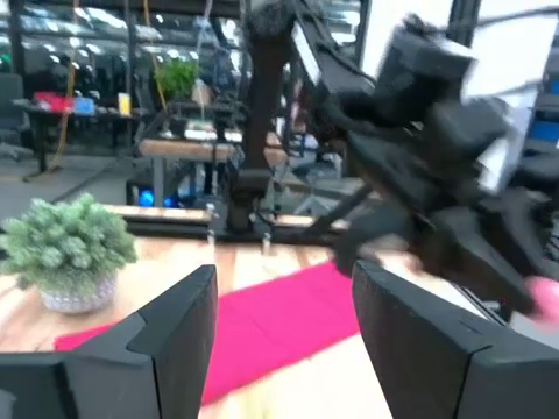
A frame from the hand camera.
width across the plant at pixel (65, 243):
14.0 centimetres
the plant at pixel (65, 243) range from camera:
42.2 centimetres
